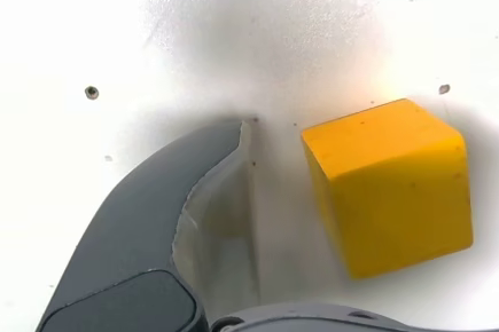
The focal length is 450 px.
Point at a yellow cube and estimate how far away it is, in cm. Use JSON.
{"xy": [388, 186], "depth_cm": 12.8}
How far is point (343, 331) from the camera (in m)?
0.06
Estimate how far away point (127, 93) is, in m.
0.15
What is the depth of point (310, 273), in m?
0.19
